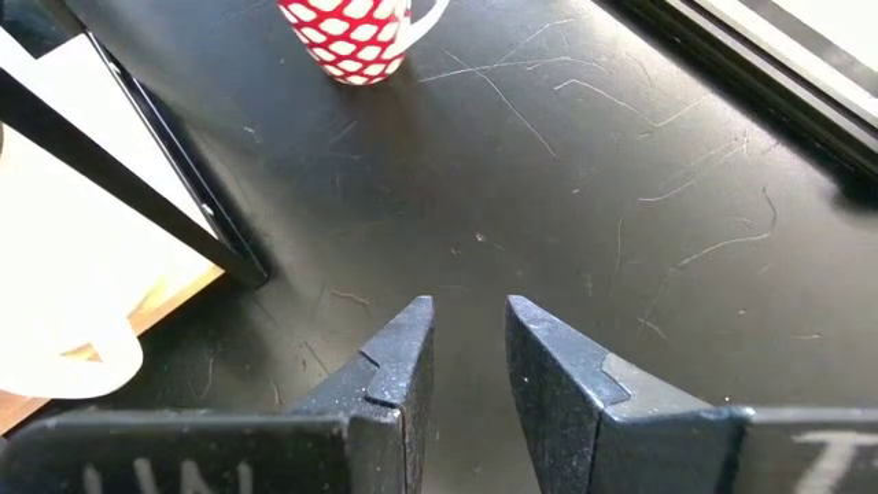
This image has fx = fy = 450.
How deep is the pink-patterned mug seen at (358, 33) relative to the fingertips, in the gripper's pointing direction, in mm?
177 mm
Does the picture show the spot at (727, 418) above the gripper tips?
no
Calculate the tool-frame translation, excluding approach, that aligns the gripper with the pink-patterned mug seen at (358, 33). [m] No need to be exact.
0.05 m left, 0.08 m up
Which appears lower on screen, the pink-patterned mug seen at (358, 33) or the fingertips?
the fingertips
